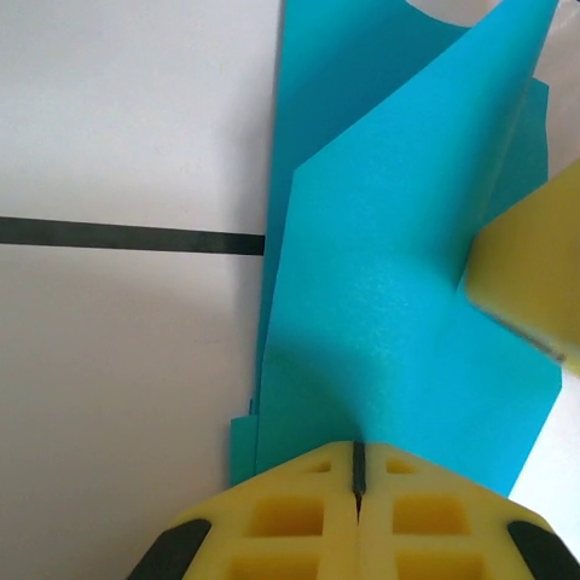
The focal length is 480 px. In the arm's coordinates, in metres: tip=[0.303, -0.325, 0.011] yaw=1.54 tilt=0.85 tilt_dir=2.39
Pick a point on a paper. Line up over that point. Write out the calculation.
Paper: pixel (392, 303)
Spot straight below the gripper: (345, 462)
Gap right in the picture ≈ 0.005 m
Gap up in the picture ≈ 0.032 m
Picture right, in the arm's axes = (cos(yaw), sin(yaw)) = (cos(1.54), sin(1.54)) = (0.031, 1.000)
Picture up, in the arm's axes = (-sin(yaw), cos(yaw)) = (-1.000, 0.031)
Move = gap right × picture right + gap up × picture up = 0.005 × (0.031, 1.000) + 0.032 × (-1.000, 0.031) = (-0.032, 0.006) m
Target = tip + move = (0.303, -0.325) + (-0.032, 0.006) = (0.271, -0.319) m
Length of the move = √((-0.032)² + 0.006²) = 0.033 m
Lined up to begin with (within 0.02 m)? 0.033 ≥ 0.02, so no
